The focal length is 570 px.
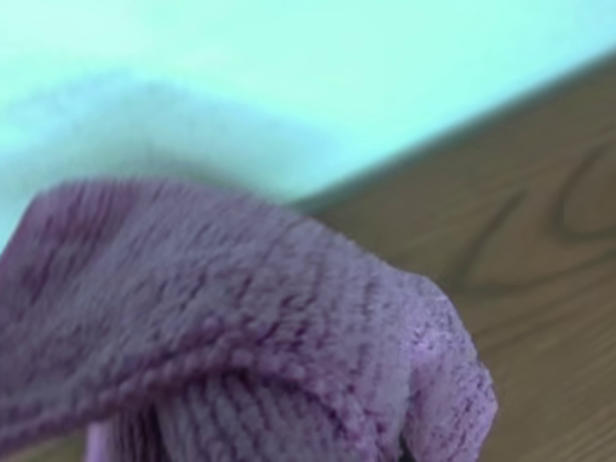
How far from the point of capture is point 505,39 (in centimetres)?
42.5

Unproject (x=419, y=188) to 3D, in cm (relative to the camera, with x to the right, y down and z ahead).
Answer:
(8.6, -3.2, 42.9)

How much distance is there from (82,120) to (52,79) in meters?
0.03

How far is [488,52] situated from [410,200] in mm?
129

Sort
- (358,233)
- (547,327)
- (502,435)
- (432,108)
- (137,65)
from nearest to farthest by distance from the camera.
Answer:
(137,65) < (502,435) < (547,327) < (358,233) < (432,108)

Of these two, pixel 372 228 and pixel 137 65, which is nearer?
pixel 137 65

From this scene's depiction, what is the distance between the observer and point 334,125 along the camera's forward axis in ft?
1.34

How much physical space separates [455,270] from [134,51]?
0.802ft

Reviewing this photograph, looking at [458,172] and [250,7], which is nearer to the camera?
[250,7]

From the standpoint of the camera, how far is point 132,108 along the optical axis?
12.84 inches

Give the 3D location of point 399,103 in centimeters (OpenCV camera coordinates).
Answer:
(7.0, -9.6, 42.5)

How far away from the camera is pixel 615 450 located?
32.0 cm

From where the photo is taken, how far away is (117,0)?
10.97 inches

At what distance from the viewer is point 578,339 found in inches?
14.04

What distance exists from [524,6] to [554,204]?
0.15 m

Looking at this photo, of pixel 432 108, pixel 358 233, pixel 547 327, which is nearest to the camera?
pixel 547 327

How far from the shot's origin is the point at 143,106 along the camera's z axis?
0.33m

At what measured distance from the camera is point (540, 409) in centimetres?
33.6

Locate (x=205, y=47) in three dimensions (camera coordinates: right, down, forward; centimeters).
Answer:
(-5.6, -10.1, 31.8)

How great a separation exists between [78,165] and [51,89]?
2.10 inches

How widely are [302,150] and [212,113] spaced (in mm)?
82

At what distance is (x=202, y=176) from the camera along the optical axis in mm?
387

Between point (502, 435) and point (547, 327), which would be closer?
point (502, 435)
